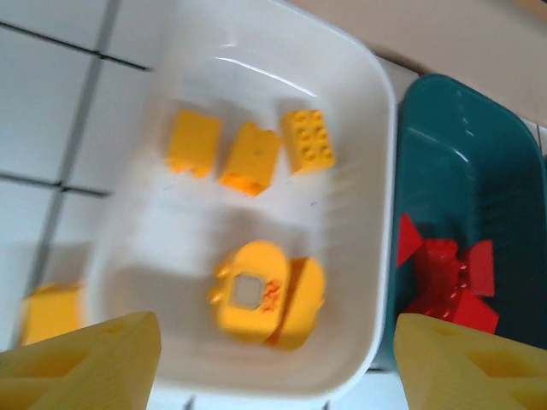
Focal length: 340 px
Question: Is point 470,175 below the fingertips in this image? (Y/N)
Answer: N.

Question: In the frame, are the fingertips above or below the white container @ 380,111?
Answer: In the frame, the fingertips are below the white container @ 380,111.

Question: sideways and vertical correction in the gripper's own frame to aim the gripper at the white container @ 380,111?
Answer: You'd move 7.8 centimetres right and 2.5 centimetres up.

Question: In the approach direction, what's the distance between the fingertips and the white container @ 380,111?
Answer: Approximately 18.7 centimetres.

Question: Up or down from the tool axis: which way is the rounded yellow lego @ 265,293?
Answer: Move the gripper down.

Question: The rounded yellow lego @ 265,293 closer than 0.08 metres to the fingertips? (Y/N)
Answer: N

